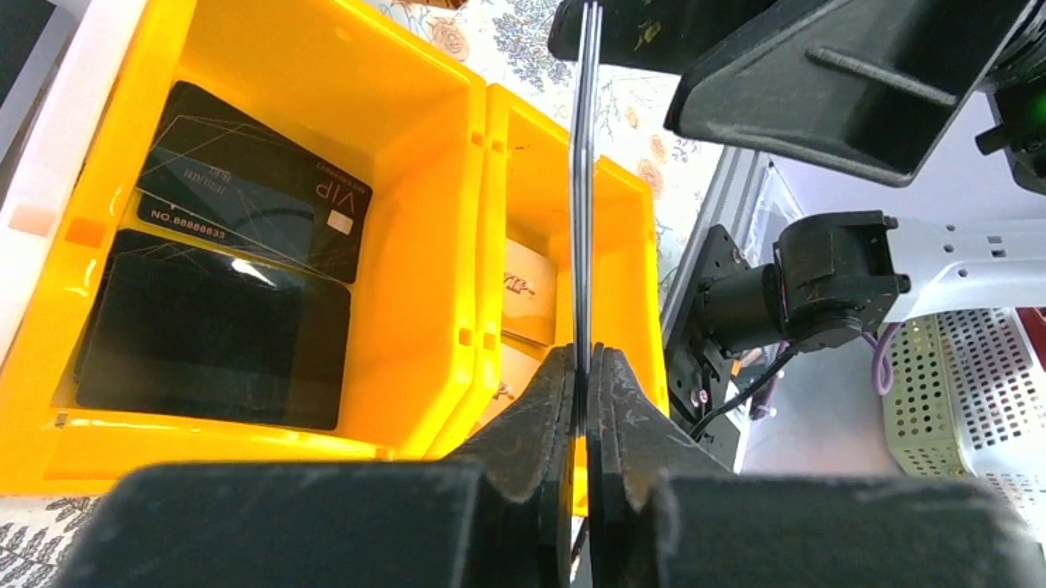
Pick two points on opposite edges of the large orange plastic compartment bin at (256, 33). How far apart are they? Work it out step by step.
Physical span ≈ 12.2 cm
Edge pixels: (65, 216), (475, 225)
Span in the image = √((475 - 65)² + (225 - 216)²) = 410 px
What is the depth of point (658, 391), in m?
0.299
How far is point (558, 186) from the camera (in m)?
0.330
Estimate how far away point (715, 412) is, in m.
0.458
